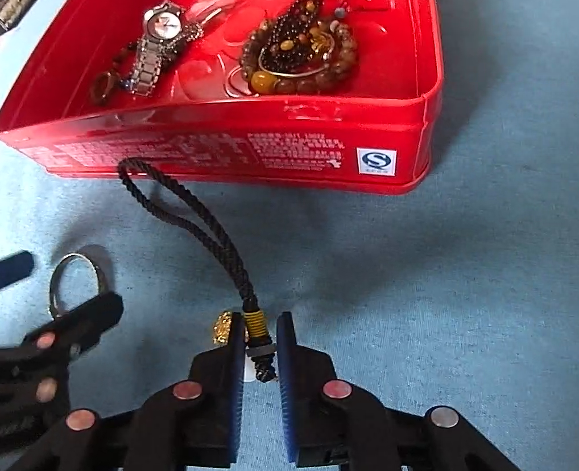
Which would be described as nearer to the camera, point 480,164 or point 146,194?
point 480,164

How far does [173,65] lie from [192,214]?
120 millimetres

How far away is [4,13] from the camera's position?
1263mm

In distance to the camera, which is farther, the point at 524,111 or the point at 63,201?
the point at 63,201

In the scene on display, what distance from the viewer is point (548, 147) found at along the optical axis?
0.142 m

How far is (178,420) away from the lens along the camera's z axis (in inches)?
2.55

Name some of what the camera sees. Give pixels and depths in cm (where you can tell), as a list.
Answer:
- silver watch [158,44]: 20.7 cm
- blue cloth [544,272]: 12.7 cm
- black cord charm [202,221]
- red tin box [425,118]: 10.0 cm
- silver bangle [77,277]

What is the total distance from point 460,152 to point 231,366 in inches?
5.49

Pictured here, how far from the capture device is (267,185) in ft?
0.552

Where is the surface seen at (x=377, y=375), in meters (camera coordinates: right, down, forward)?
(0.037, 0.057, 0.133)

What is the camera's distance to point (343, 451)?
0.212 ft

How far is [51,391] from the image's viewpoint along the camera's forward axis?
81mm

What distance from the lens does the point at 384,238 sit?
0.491 ft

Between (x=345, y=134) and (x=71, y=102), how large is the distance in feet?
0.719

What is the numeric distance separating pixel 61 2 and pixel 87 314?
1.596ft

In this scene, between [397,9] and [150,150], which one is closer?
[150,150]

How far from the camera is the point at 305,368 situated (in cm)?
8.8

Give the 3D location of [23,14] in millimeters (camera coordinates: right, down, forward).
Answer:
(-1598, -1378, 1350)
